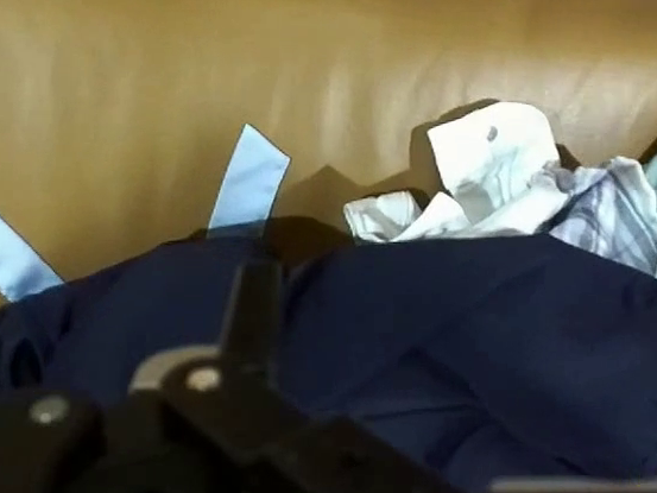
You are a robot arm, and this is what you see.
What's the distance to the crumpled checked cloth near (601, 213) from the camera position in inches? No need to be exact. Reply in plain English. Roughly 19 in.
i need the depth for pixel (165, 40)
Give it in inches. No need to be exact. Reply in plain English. That's 19 in.
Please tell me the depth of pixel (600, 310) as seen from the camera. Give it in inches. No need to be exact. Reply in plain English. Approximately 18 in.
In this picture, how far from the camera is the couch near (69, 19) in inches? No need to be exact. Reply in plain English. The couch near (69, 19) sits about 18 in away.
